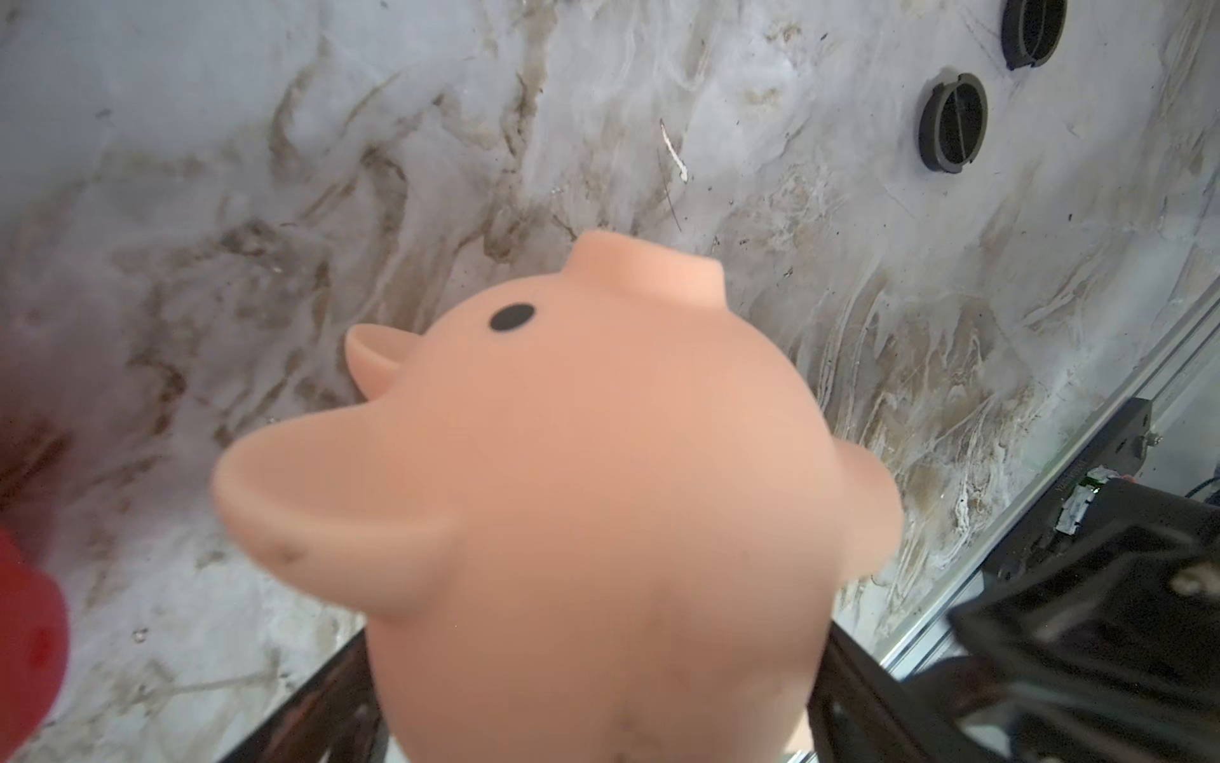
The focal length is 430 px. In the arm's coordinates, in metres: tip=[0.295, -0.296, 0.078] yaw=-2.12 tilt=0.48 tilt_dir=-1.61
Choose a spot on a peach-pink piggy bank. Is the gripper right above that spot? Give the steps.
Peach-pink piggy bank: pixel (540, 528)
Spot straight below the gripper: (527, 506)
Error right in the picture ~ -0.020 m, ignoring height (the point only appears right of the landing spot because of the viewpoint)
Error up in the picture ~ 0.042 m, ignoring height (the point only appears below the landing spot because of the viewpoint)
Picture right, in the arm's axes = (cos(yaw), sin(yaw)) = (cos(-2.12), sin(-2.12)) = (-0.522, -0.853)
Picture up, in the arm's axes = (-sin(yaw), cos(yaw)) = (0.853, -0.522)
Move = error right * picture right + error up * picture up = -0.020 * (-0.522, -0.853) + 0.042 * (0.853, -0.522) = (0.046, -0.005) m
New position = tip + move = (0.295, -0.296) + (0.046, -0.005) = (0.341, -0.301) m
Distance to move = sqrt(0.046**2 + (-0.005)**2) = 0.046 m
Lined up (within 0.02 m)? 0.046 >= 0.02, so no
